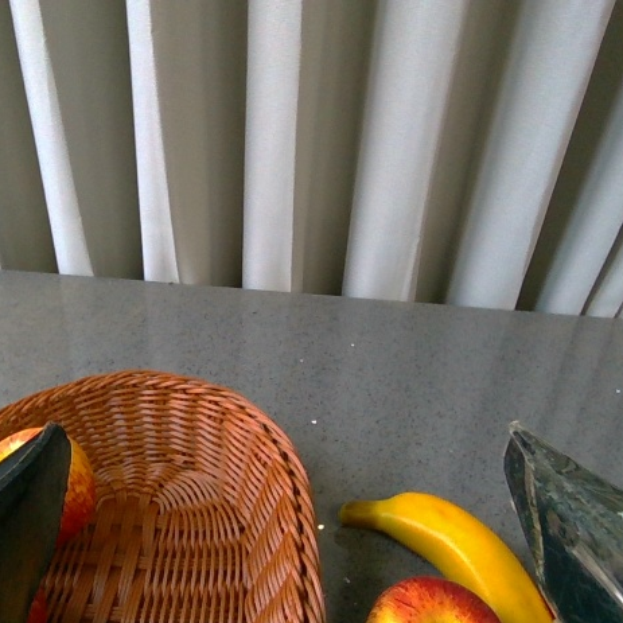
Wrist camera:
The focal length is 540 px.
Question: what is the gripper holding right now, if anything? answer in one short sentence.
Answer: the gripper's fingers are spread apart and it doesn't seem to be holding anything.

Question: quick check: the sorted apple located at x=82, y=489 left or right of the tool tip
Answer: Left.

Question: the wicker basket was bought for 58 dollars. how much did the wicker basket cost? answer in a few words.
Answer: 58 dollars

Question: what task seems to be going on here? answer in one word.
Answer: sorting

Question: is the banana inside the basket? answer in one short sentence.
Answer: no, the banana is lying on the grey surface outside the basket.

